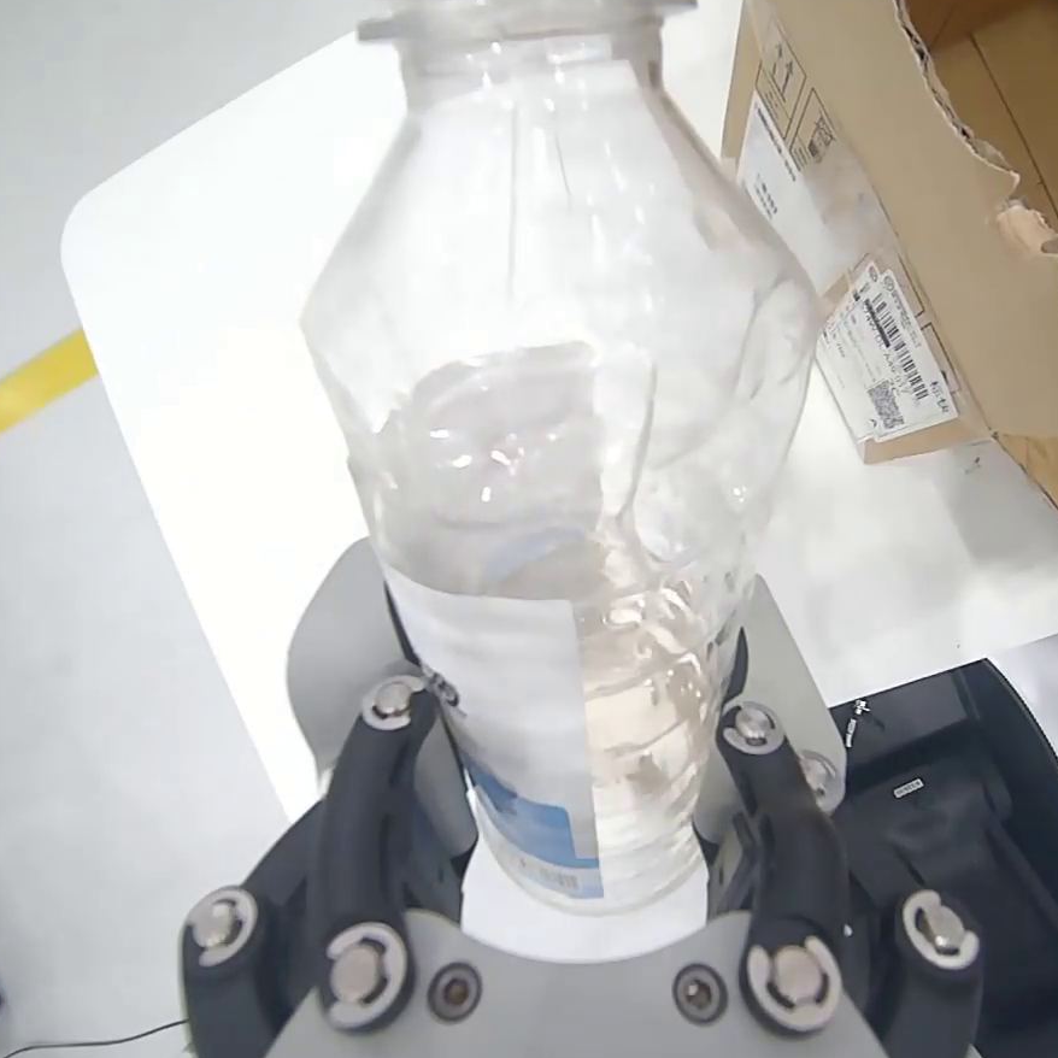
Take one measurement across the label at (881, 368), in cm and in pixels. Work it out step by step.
True size ≈ 8.3 cm
Opposite edges: (846, 295), (913, 432)
Size in pixels = √((913 − 846)² + (432 − 295)²) = 153 px
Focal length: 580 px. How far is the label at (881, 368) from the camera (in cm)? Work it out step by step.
Distance from the camera = focal length × true size ÷ size in pixels = 580 × 8.3 ÷ 153 = 31.5 cm
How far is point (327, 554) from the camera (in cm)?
45.6
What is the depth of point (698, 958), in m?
0.06
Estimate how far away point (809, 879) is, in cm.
7.0
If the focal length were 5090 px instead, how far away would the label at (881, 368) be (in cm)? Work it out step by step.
Distance from the camera = focal length × true size ÷ size in pixels = 5090 × 8.3 ÷ 153 = 276.1 cm
